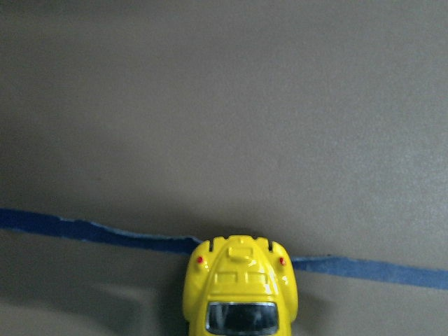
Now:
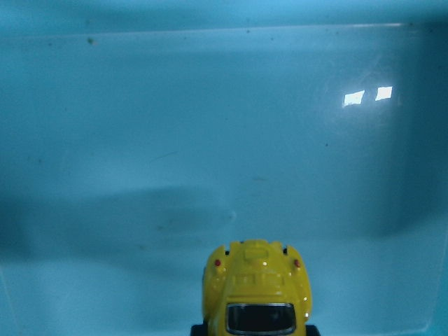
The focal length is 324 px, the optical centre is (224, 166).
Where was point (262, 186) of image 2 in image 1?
out of view
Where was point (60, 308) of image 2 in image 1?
out of view
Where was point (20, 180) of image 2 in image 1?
out of view
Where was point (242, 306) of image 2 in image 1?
moved
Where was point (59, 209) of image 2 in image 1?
out of view
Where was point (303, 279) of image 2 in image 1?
moved
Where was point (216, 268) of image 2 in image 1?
moved
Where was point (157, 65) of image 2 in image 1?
out of view
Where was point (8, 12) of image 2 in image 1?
out of view
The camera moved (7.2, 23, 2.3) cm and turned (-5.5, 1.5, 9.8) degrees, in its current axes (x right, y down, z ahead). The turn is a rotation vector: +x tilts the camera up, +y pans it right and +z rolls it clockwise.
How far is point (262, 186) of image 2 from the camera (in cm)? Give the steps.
In image 1: out of view, so can't triangulate
Depth by eye: about 19.8 cm
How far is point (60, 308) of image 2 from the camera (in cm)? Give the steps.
In image 1: out of view, so can't triangulate
Depth by eye: about 21.4 cm
